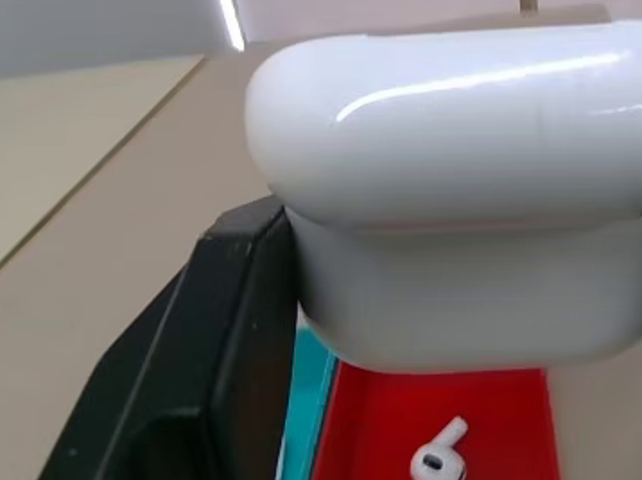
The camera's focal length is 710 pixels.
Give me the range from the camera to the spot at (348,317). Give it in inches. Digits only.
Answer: 3.7
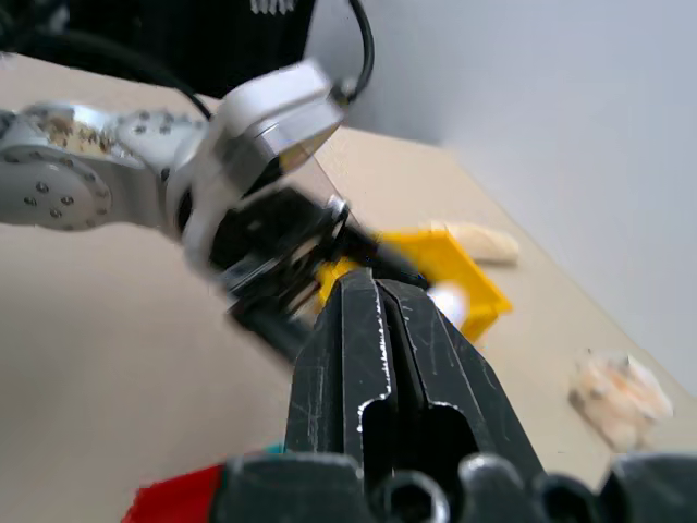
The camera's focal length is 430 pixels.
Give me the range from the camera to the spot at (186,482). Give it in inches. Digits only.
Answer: 9.0
